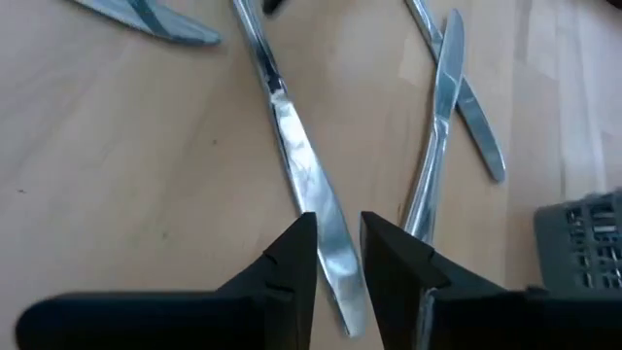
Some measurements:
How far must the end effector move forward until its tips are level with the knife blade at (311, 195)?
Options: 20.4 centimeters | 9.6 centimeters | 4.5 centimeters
4.5 centimeters

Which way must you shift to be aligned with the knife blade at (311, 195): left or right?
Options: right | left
left

